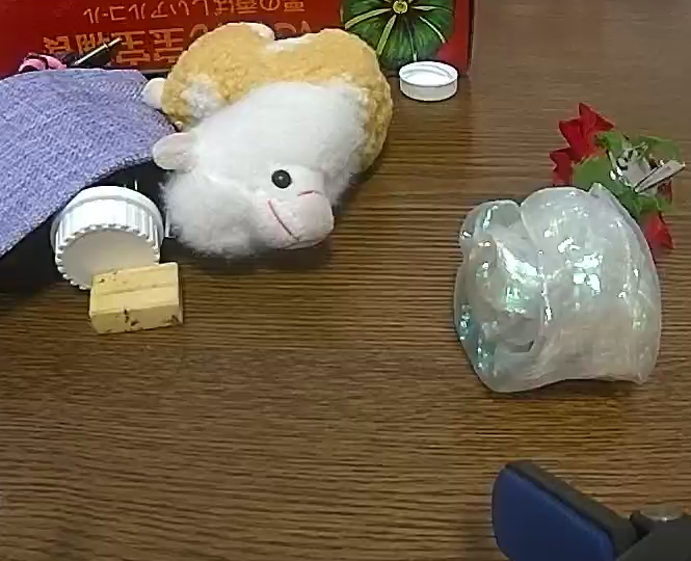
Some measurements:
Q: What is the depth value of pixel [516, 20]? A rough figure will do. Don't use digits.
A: forty-eight centimetres
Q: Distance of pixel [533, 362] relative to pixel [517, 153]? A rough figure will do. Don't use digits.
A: sixteen centimetres
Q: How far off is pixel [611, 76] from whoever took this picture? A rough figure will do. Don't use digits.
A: forty-one centimetres
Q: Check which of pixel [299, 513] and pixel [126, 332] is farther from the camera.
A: pixel [126, 332]
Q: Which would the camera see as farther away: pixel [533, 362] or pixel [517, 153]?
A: pixel [517, 153]
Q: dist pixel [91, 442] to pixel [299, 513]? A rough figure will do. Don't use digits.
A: seven centimetres
